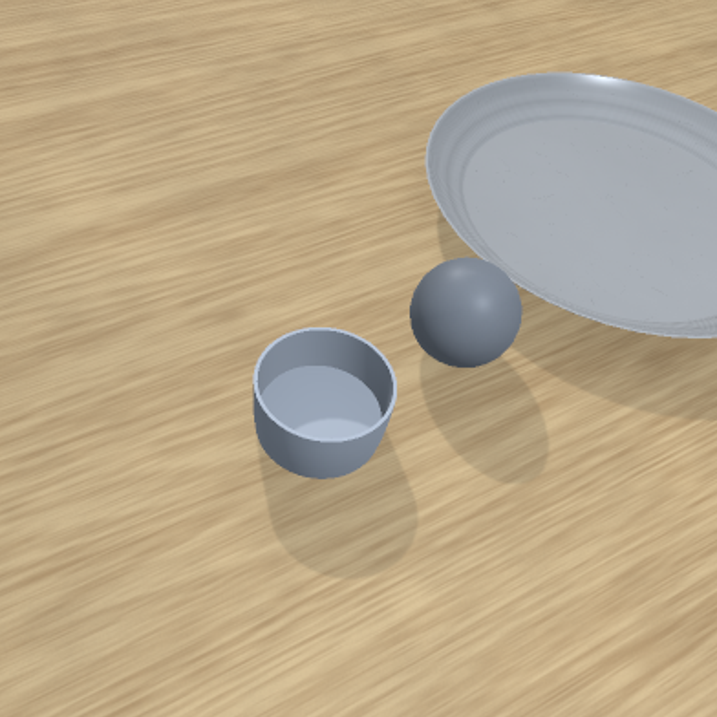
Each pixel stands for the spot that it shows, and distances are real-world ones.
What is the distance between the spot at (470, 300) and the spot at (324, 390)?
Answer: 6.3 cm.
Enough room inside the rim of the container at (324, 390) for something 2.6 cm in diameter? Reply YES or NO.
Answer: YES.
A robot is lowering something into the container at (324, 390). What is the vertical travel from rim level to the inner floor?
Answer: 2.0 cm.
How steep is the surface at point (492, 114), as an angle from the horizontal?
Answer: 34 degrees.
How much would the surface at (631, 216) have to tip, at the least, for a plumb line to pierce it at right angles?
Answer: 0 degrees.
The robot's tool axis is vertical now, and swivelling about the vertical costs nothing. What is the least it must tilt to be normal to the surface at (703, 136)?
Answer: 34 degrees.
